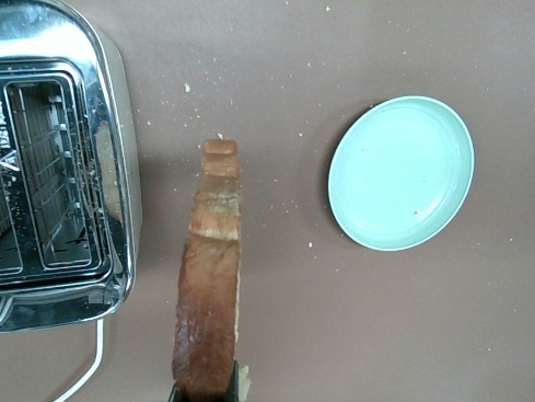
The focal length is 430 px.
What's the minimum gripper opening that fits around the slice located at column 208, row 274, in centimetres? 1.9
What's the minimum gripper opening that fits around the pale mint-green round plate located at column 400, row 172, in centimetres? 20.1
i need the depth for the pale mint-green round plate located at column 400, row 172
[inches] 21.7
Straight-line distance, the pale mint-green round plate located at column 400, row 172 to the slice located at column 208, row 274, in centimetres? 48.2
